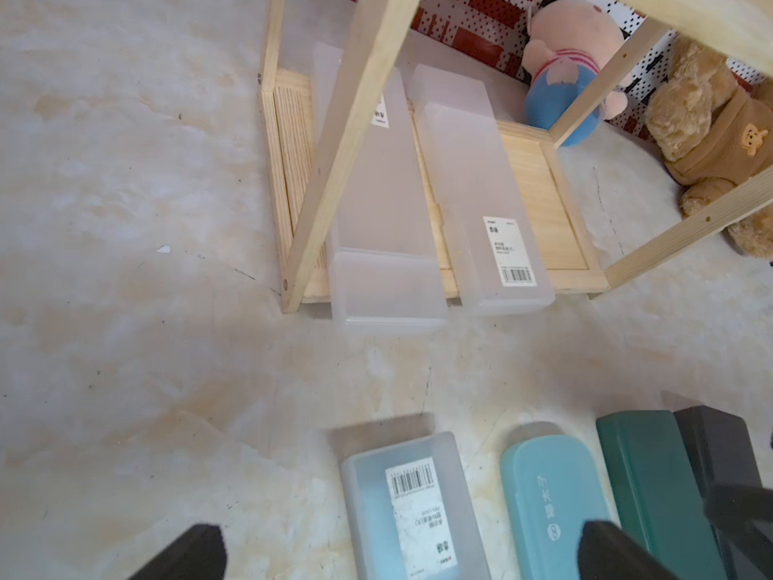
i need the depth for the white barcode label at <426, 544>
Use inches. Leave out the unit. 8.5
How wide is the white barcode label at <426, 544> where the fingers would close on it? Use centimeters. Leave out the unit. 3.0
